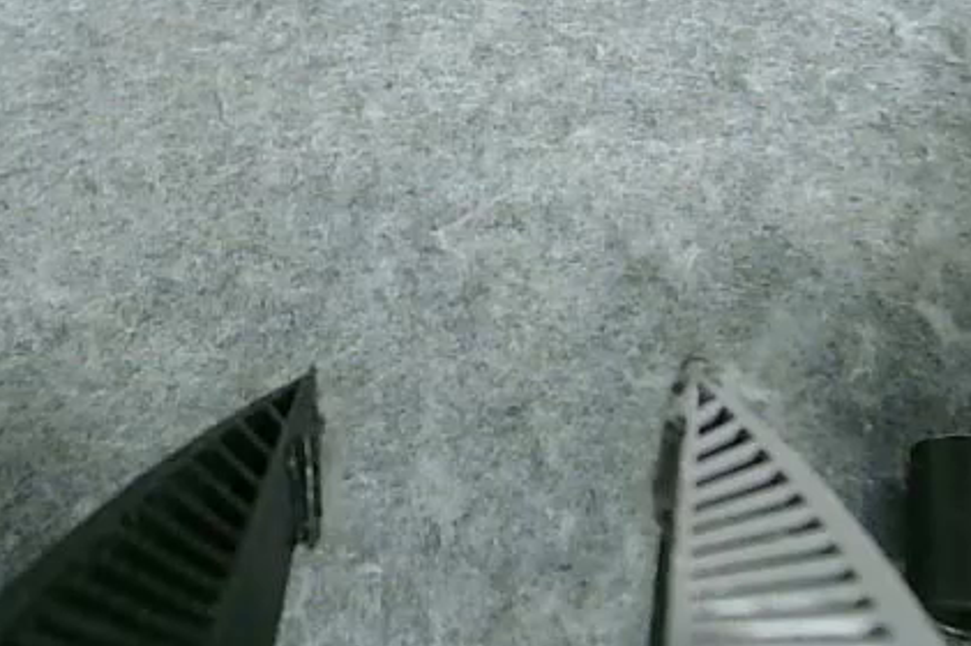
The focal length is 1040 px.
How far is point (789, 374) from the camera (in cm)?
21.4
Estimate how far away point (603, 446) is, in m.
0.20
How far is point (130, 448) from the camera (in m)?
0.21
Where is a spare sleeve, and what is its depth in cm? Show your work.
Location: (965, 534)
Edge pixels: (957, 436), (967, 636)
Size in pixels = √((967 − 957)² + (636 − 436)²) = 200 px
True size ≈ 3.5 cm
Distance = focal length × true size / size in pixels = 1040 × 3.5 / 200 = 18.2 cm
